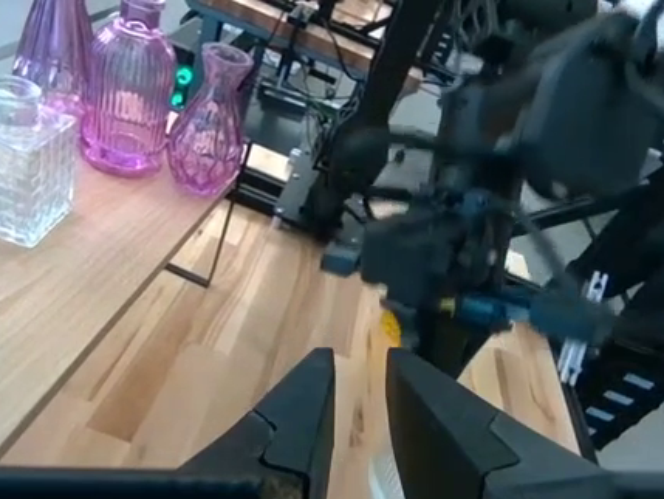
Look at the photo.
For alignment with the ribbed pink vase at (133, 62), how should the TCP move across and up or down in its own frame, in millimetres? left 141 mm, then up 81 mm
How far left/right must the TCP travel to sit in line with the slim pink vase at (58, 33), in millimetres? left 202 mm
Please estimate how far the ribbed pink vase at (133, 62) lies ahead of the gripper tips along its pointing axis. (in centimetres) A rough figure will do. 28 cm
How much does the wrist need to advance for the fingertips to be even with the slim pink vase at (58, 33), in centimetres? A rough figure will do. 30 cm
